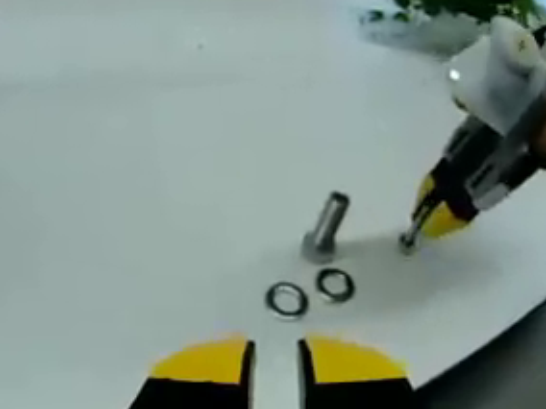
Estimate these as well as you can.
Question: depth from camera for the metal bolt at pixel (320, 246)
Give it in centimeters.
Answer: around 35.5cm

